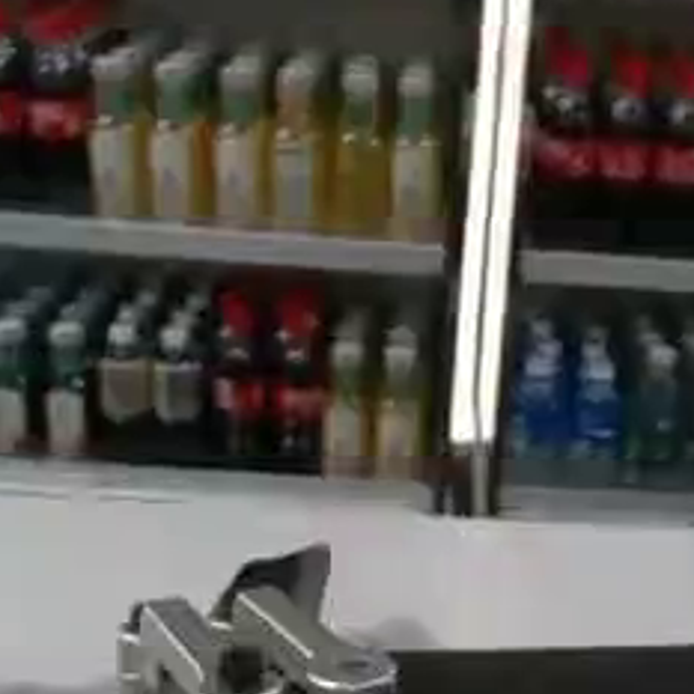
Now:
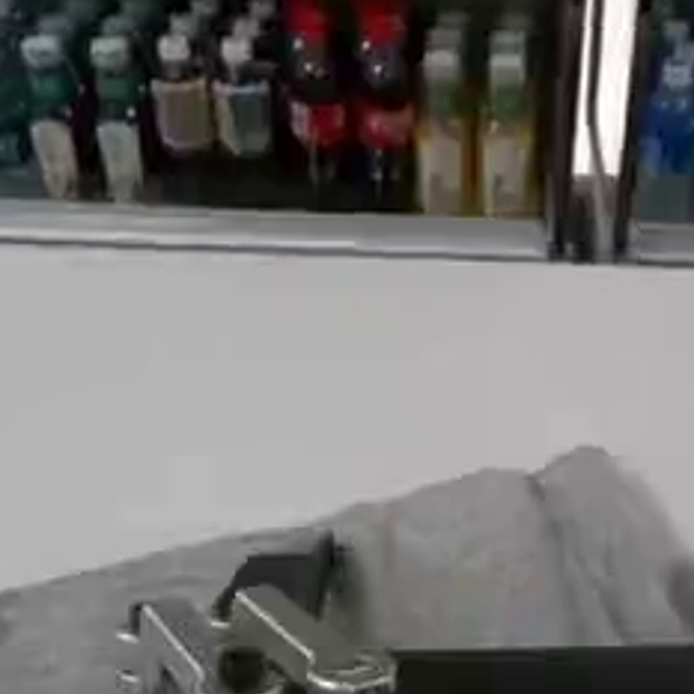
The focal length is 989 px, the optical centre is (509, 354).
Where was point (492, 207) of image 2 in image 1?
[386, 468]
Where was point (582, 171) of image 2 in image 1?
[462, 440]
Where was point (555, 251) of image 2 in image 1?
[438, 507]
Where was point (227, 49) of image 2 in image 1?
[167, 335]
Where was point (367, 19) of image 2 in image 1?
[286, 316]
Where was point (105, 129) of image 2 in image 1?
[54, 397]
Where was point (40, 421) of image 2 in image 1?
[87, 601]
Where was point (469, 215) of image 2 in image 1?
[365, 476]
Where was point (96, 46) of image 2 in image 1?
[56, 328]
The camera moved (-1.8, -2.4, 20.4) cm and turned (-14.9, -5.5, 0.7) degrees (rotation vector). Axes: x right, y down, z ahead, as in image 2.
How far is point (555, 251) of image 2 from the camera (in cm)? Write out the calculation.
Match in image 1: (438, 507)
Lens distortion: small
Corrected for the turn = (438, 507) rotated by (14.9, 5.5, -0.7) degrees = (534, 248)
Disparity in x = 534 - 555 = -21 px
Pixels from centre = 534 - 509 = 25 px
Depth = (focal length × move right - pixels from centre × move ahead) / disparity = (989 × (-1.8) - 25 × 20.4) / (-21) = (-1780.2 - 510) / (-21) = -2290.2 / (-21) = 109.1 cm
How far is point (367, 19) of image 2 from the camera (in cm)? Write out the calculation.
Match in image 1: (286, 316)
Lens distortion: small
Corrected for the turn = (286, 316) rotated by (14.9, 5.5, -0.7) degrees = (375, 55)
Disparity in y = 55 - 19 = 36 px
Pixels from centre = 55 - 354 = -299 px
Depth = (focal length × move down - pixels from centre × move ahead) / disparity = (989 × (-2.4) - (-299) × 20.4) / 36 = (-2373.6 - (-6099.6)) / 36 = 3726 / 36 = 103.5 cm
